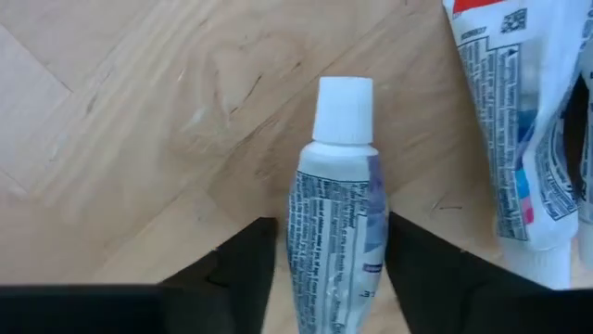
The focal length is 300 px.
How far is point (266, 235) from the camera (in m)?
0.086
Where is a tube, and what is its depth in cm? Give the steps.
Pixel: (336, 239)
Opposite edges: (289, 205), (385, 205)
Apparent size = 385 - 289 = 96 px
Actual size: about 2.7 cm
Distance = focal length * actual size / apparent size = 300 * 2.7 / 96 = 8.4 cm
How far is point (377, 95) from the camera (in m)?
0.090
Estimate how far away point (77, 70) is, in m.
0.089
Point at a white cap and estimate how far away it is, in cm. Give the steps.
Pixel: (343, 126)
Opposite edges: (342, 143), (344, 77)
Apparent size = sqrt((344 - 342)^2 + (143 - 77)^2) = 66 px
Actual size: about 1.7 cm
Distance = focal length * actual size / apparent size = 300 * 1.7 / 66 = 7.7 cm
